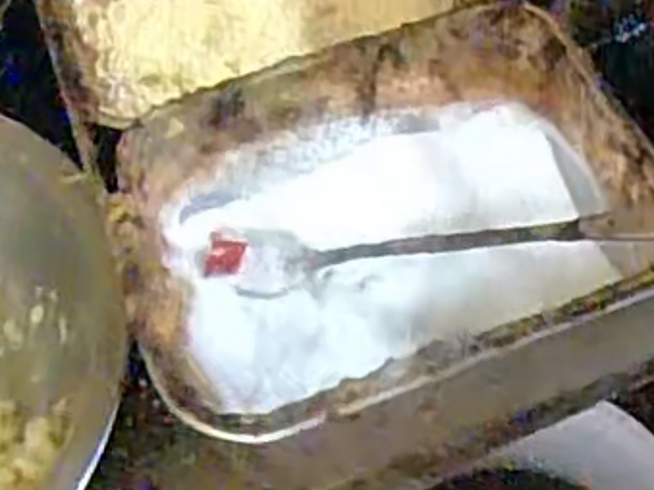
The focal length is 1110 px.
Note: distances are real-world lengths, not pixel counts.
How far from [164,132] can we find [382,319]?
0.085 m

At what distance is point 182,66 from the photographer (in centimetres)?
39.8

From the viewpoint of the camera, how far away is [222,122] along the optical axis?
32.8cm

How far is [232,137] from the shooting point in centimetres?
33.4

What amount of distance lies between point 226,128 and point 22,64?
0.072 m

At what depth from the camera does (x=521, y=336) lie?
0.265 m

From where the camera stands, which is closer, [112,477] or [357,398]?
[357,398]

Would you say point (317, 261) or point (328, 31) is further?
point (328, 31)

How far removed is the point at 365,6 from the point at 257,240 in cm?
10.8

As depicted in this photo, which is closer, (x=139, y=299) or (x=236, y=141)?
(x=139, y=299)

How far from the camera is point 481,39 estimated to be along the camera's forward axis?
338mm

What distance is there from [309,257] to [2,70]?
112mm

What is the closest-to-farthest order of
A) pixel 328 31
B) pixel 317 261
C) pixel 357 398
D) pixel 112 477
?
1. pixel 357 398
2. pixel 112 477
3. pixel 317 261
4. pixel 328 31

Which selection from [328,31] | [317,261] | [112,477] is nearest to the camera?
[112,477]

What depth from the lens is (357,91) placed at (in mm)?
335

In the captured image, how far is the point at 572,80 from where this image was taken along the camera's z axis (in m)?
0.321

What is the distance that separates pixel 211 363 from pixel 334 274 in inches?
1.86

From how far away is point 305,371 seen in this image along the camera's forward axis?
326 millimetres

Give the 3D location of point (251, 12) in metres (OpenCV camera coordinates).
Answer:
(-0.027, -0.084, 0.402)

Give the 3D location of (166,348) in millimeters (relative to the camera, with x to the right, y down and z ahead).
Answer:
(-39, 25, 278)

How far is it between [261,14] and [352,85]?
0.275 feet

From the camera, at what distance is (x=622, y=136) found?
30.0cm

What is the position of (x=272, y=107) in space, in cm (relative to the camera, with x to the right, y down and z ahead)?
(-1.6, -4.1, 32.9)
